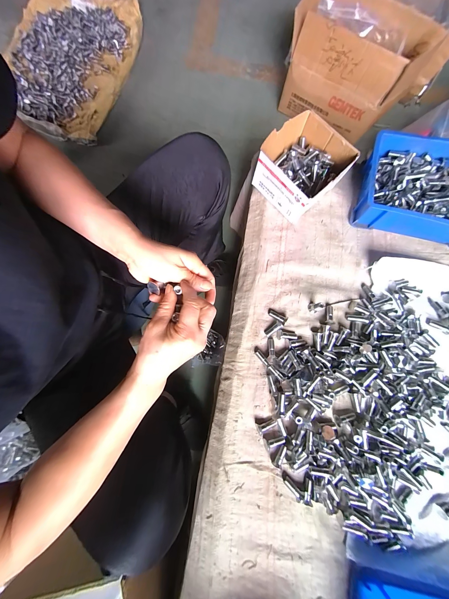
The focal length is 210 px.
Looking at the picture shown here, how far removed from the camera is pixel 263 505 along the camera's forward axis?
0.354 metres

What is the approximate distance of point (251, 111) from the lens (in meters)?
0.933

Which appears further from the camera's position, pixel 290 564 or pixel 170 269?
pixel 290 564

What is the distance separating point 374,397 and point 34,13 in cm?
188.8

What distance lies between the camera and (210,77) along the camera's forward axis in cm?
100.6

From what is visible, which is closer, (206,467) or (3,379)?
(3,379)

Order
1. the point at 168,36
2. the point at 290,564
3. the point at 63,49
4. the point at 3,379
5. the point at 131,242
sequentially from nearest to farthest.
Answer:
1. the point at 3,379
2. the point at 131,242
3. the point at 290,564
4. the point at 63,49
5. the point at 168,36

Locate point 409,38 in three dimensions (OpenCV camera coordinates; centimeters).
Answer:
(64.6, -91.0, 75.0)

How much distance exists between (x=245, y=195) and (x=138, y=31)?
39.72 inches

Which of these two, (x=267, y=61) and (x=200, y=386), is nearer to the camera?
(x=200, y=386)

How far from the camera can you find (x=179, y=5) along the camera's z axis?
114.9cm

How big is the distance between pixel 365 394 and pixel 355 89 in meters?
0.963

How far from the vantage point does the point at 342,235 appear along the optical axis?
0.459 m

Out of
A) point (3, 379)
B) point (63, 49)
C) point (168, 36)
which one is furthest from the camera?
point (168, 36)

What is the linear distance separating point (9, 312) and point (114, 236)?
0.405 ft

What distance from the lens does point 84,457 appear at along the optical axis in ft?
0.726

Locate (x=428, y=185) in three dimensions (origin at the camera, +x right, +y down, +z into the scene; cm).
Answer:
(40.1, -22.5, 42.3)

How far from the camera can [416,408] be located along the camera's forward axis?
36.8 centimetres

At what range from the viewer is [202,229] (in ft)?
1.486

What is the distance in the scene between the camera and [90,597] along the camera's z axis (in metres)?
0.436

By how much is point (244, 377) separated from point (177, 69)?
1.397 meters

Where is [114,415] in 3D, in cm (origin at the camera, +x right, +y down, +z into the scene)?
(-11.9, 12.5, 23.2)

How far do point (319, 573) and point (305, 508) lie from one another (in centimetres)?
9.3
